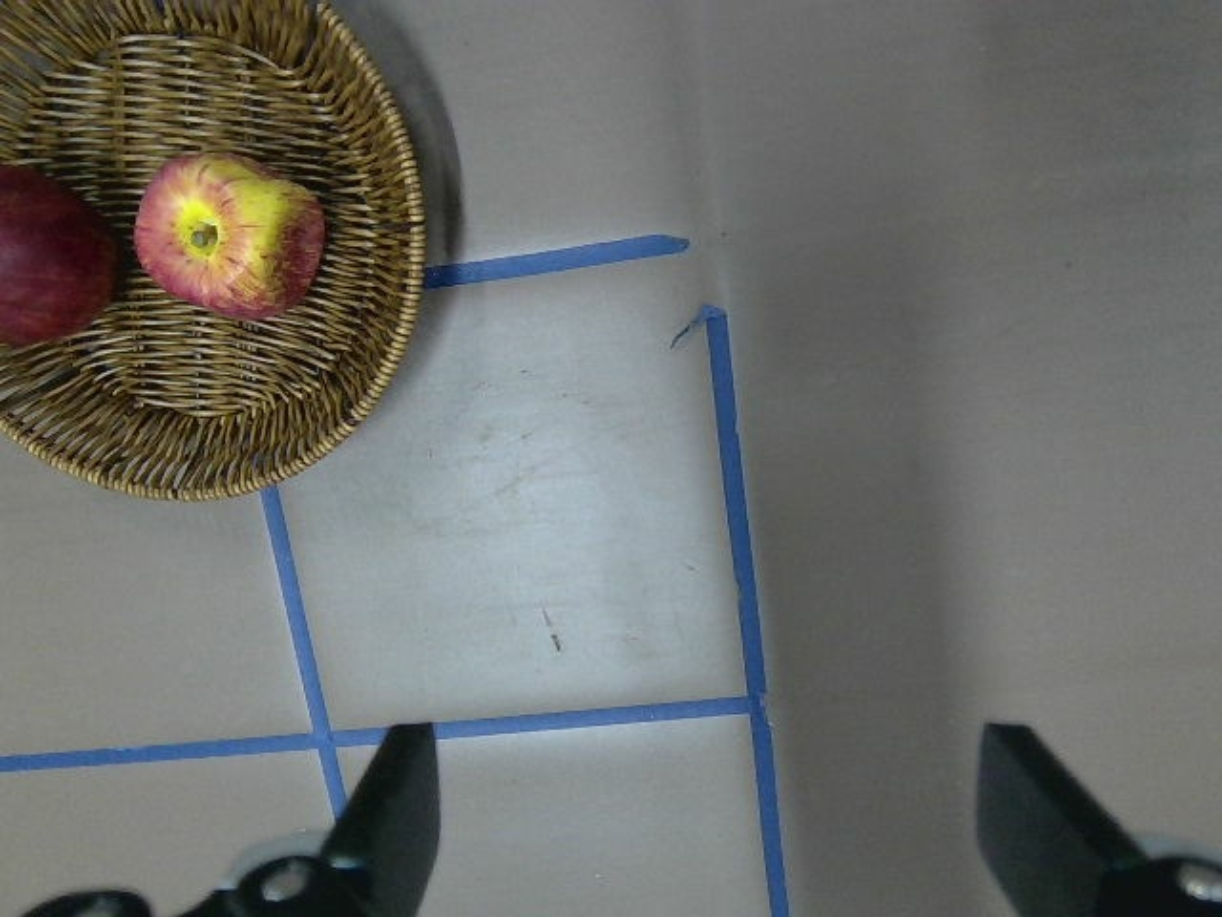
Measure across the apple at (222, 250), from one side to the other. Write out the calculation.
Physical size ~ 6.2 cm
Opposite edges: (201, 305), (257, 165)
Size in pixels = sqrt((257 - 201)**2 + (305 - 165)**2) = 151 px
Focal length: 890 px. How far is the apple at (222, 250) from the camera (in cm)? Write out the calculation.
Distance from the camera = focal length * physical size / size in pixels = 890 * 6.2 / 151 = 36.5 cm
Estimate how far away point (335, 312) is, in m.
0.428
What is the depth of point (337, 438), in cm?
40.6
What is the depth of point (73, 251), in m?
0.387
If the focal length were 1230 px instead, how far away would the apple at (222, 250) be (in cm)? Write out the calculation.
Distance from the camera = focal length * physical size / size in pixels = 1230 * 6.2 / 151 = 50.5 cm
